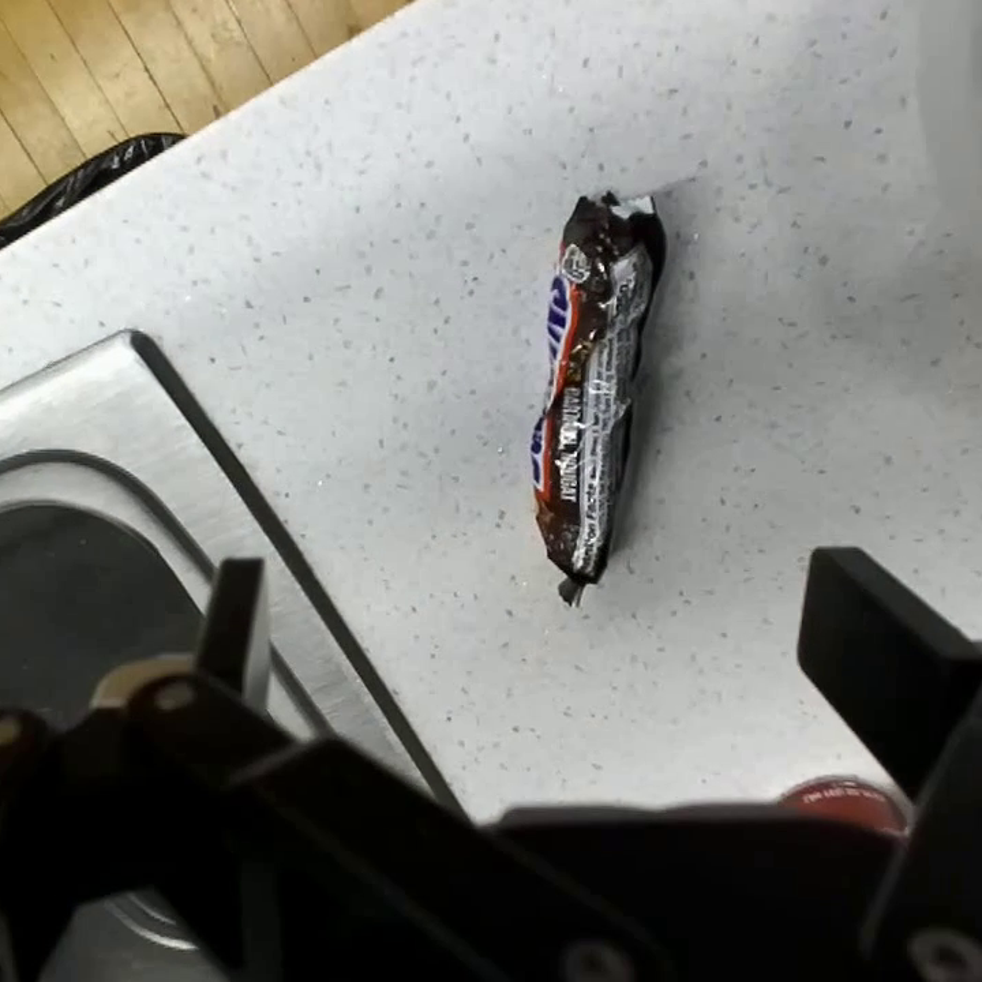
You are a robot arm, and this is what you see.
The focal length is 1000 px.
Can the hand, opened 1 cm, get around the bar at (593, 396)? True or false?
false

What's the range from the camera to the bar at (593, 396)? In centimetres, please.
I'd say 32.4 cm.

